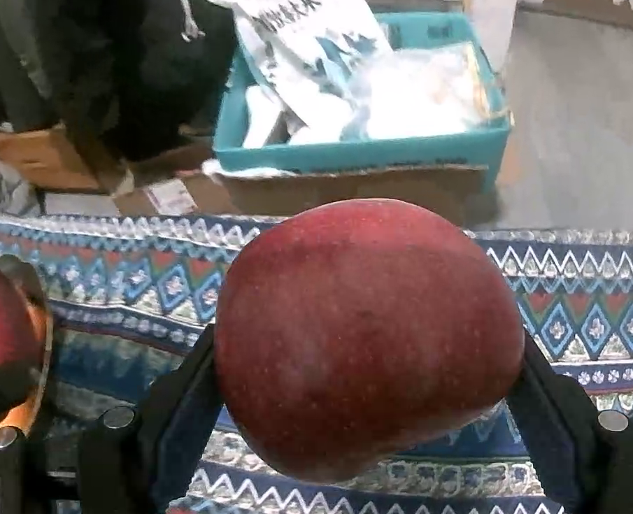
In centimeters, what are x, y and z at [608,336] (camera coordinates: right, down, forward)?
(23.7, 7.1, 29.2)

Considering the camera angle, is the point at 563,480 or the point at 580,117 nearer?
the point at 563,480

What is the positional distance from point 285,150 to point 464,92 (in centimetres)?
21.2

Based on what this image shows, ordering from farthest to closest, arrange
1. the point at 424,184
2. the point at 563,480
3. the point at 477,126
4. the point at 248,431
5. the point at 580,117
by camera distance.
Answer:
the point at 580,117 > the point at 424,184 > the point at 477,126 > the point at 248,431 > the point at 563,480

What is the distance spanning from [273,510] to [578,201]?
0.83 metres

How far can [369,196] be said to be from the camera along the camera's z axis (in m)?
0.53

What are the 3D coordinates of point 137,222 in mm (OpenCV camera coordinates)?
(-178, -32, 402)

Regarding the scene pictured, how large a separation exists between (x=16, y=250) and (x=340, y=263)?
0.49 metres

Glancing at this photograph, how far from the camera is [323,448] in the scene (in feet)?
0.29

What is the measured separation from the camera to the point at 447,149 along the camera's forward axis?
46.2 centimetres

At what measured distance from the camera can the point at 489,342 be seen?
0.282ft

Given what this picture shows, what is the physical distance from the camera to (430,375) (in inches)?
3.25

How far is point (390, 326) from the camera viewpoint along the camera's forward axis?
8.2 cm

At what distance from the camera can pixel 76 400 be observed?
31.7 centimetres

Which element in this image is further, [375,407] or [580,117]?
[580,117]

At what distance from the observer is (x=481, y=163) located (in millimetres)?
479

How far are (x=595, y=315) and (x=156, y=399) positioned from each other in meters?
0.34

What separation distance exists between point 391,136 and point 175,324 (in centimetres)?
31.1

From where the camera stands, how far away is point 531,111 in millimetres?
948

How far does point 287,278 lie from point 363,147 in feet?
1.30

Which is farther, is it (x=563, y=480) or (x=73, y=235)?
(x=73, y=235)

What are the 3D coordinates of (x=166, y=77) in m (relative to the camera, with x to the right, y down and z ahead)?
(-0.241, -0.274, 0.606)

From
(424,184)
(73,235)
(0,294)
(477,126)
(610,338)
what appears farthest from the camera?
(424,184)
